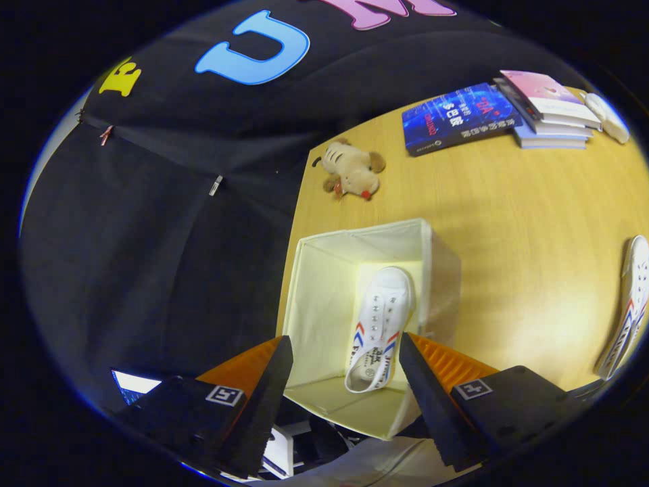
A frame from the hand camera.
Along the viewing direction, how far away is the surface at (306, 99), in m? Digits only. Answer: 0.588
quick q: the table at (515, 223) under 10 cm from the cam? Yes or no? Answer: No.
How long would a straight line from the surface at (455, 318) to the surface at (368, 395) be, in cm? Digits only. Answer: 18.2
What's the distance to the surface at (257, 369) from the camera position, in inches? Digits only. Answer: 3.7
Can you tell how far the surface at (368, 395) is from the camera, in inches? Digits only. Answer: 9.7
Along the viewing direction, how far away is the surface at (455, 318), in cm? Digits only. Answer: 25.7
